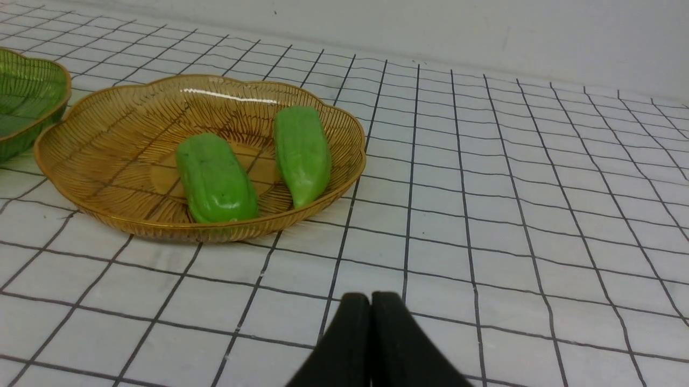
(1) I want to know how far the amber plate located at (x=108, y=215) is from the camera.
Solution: 318 mm or so.
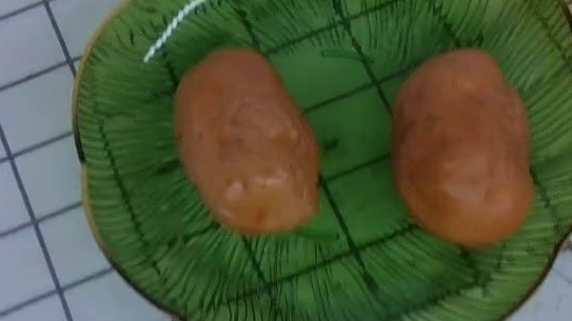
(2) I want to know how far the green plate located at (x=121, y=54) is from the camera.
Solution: 465 mm or so.
